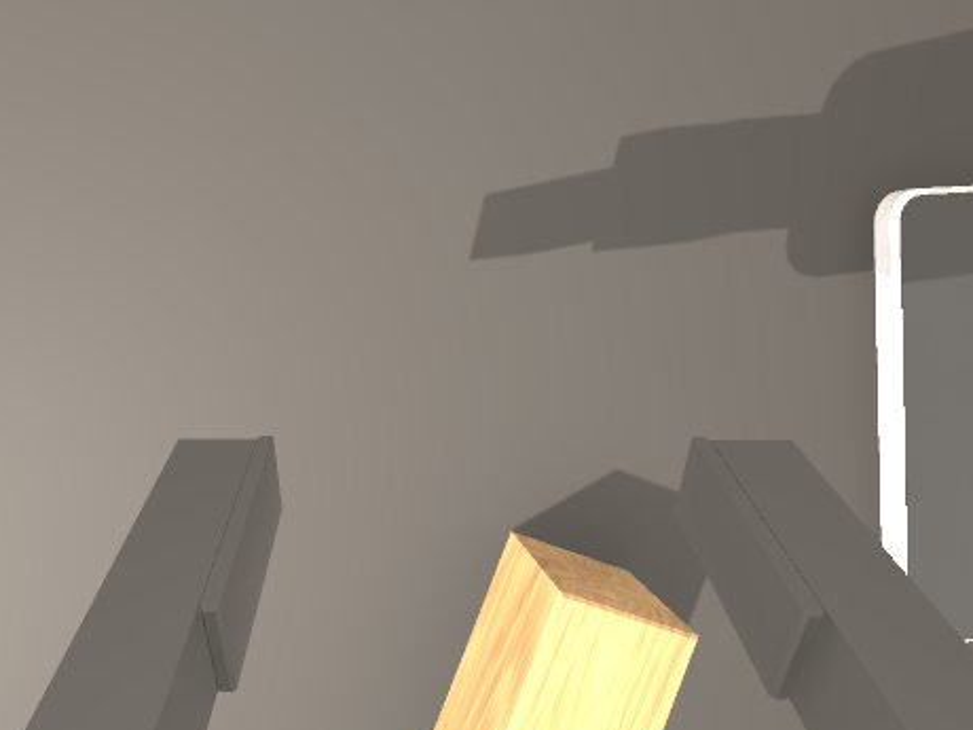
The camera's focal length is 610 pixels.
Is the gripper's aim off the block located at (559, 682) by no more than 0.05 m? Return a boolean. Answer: False
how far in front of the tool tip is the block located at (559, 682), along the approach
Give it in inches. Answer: About 0.8 in.
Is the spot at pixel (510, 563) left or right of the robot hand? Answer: Going by the photo, right.
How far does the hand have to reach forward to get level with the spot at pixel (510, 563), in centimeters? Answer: The spot at pixel (510, 563) is 5.1 cm ahead.
